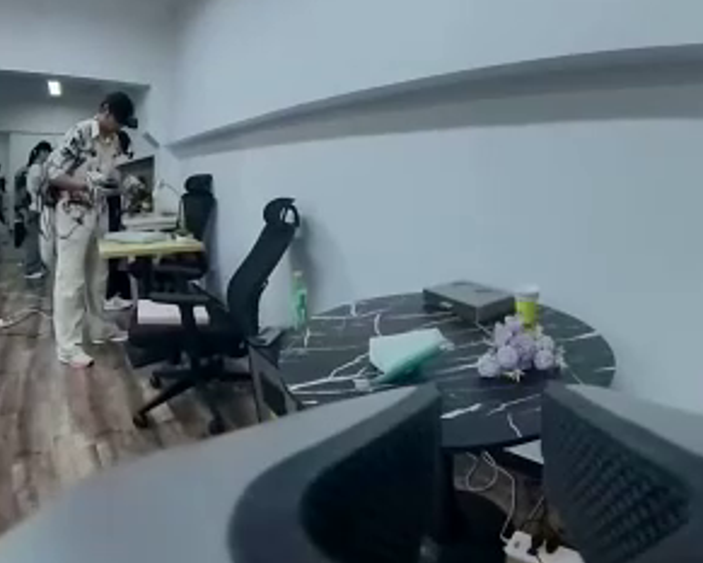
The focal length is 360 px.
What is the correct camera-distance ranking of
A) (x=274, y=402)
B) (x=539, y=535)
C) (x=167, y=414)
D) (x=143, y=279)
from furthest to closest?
(x=143, y=279), (x=167, y=414), (x=274, y=402), (x=539, y=535)

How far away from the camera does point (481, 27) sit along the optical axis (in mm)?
878

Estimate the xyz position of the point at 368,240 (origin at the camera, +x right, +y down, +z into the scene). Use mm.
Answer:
(71, -181, 1653)

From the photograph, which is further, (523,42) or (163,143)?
(163,143)

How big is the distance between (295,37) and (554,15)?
4.448 ft

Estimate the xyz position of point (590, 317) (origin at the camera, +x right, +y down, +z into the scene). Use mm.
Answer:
(700, 137, 945)

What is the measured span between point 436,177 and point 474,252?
32.2cm

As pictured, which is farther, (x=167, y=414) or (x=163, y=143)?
(x=163, y=143)

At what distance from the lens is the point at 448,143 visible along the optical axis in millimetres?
1229

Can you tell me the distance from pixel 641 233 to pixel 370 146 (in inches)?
45.22

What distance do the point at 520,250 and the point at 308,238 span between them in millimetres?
1225

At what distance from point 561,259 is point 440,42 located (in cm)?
81.8

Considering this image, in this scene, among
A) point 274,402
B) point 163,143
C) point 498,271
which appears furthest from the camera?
point 163,143

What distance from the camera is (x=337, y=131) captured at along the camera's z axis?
171.2 cm

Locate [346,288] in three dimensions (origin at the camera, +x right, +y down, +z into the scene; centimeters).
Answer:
(-2.5, 3.6, 183.8)

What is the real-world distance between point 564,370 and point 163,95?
433.1 centimetres

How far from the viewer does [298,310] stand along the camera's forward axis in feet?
5.110

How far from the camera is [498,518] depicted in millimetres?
1043

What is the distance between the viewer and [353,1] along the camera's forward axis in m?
1.295

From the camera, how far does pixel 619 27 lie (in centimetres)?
58.1

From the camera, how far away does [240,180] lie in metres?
2.622

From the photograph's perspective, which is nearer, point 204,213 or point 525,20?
point 525,20

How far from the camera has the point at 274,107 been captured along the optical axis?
185.5 centimetres
